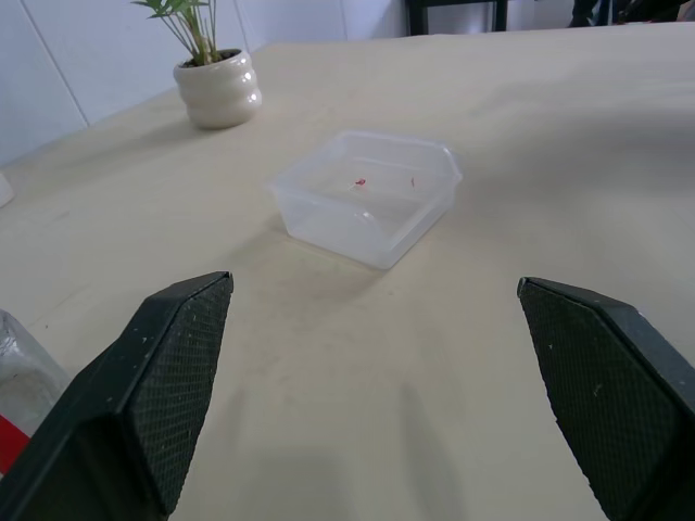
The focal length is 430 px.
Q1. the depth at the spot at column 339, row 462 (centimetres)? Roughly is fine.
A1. Looks like 18 centimetres.

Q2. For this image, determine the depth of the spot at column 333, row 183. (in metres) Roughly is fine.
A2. That's 0.37 metres.

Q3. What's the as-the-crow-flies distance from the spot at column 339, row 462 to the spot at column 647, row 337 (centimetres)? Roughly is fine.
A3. It's about 14 centimetres.

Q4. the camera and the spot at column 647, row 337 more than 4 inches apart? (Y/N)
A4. N

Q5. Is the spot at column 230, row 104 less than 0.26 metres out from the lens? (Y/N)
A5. N

